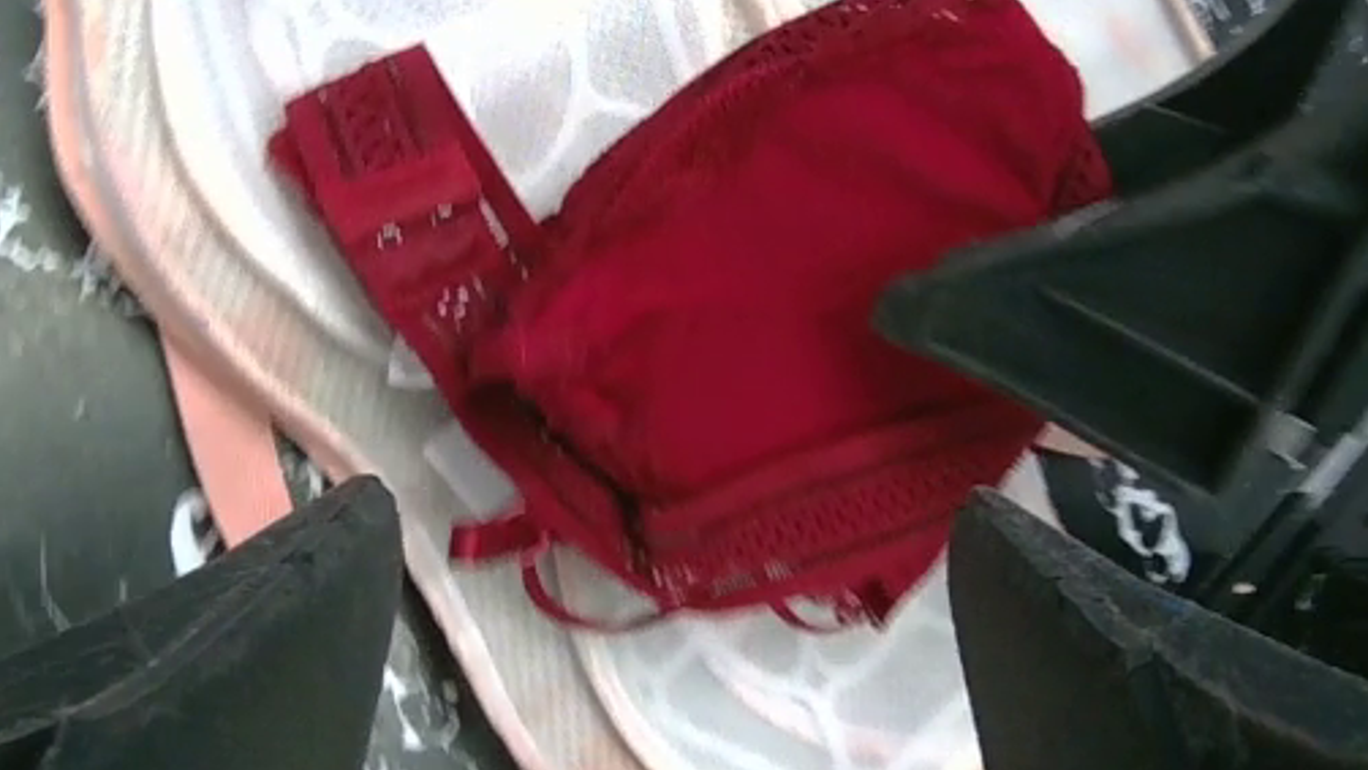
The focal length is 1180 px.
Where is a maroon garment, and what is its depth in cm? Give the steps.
Pixel: (738, 450)
Edges: (678, 93), (752, 605)
Apparent span = √((752 − 678)² + (605 − 93)²) = 517 px
True span ≈ 11.1 cm
Depth = focal length × true span ÷ apparent span = 1180 × 11.1 ÷ 517 = 25.3 cm
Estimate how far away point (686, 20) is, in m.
0.305
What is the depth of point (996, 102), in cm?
24.8
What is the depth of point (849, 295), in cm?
25.6
